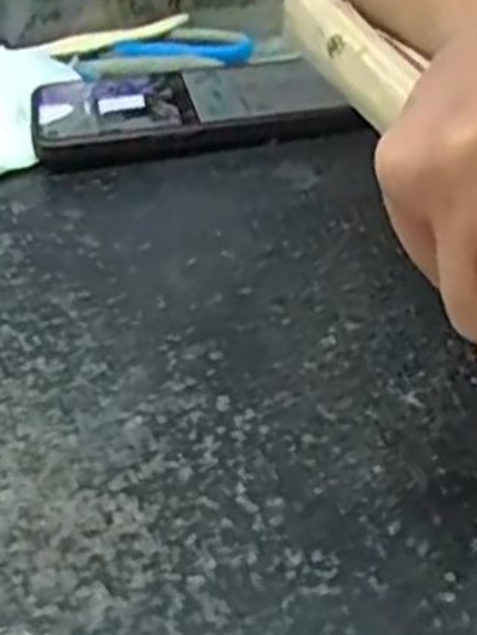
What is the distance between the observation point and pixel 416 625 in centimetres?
21.2

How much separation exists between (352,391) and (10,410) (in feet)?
0.351

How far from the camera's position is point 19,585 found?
9.20 inches

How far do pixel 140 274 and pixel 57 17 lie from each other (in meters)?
0.283

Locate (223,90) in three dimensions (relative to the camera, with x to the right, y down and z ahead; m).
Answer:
(-0.007, -0.111, 0.470)

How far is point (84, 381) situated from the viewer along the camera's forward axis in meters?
0.303

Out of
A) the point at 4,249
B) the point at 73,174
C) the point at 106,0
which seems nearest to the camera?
the point at 4,249

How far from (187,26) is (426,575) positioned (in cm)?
45.0

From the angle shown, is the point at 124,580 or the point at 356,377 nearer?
the point at 124,580

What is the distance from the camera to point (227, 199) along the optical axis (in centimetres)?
39.7

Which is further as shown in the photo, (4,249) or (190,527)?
(4,249)

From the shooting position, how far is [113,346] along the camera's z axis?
319 mm

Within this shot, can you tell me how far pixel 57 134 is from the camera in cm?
42.9

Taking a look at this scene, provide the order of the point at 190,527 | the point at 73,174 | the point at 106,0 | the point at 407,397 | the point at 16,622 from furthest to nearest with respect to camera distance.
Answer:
the point at 106,0 → the point at 73,174 → the point at 407,397 → the point at 190,527 → the point at 16,622

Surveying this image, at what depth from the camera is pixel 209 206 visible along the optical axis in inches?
15.68

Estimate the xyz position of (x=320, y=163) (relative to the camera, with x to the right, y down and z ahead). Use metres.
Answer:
(0.036, -0.068, 0.420)

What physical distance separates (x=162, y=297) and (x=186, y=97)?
0.157 m

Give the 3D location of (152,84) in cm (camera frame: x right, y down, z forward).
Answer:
(-4.2, -11.4, 47.4)

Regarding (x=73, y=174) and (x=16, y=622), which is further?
(x=73, y=174)

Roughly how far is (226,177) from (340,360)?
146 millimetres

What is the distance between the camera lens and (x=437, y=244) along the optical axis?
20.3 centimetres

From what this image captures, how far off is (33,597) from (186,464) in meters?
0.058

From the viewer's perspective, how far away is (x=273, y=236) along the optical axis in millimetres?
370
